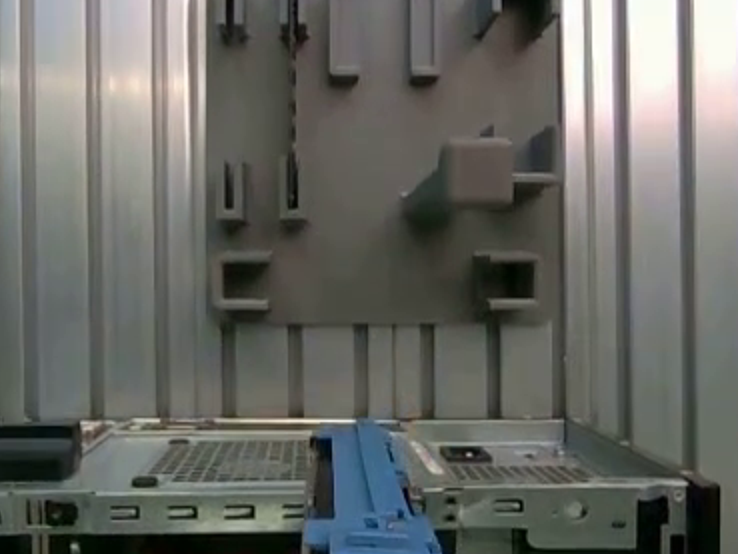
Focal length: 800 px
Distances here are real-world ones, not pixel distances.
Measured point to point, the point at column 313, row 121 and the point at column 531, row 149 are 128 mm apart.
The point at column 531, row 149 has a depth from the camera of 469 mm.
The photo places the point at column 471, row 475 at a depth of 339 mm.
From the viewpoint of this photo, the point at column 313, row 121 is 465 mm away.
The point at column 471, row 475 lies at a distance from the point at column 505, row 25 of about 274 mm.
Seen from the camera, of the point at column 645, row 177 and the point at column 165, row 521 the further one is the point at column 645, row 177.
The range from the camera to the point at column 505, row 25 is 478 mm.
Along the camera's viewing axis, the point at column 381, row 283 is 469 mm out.
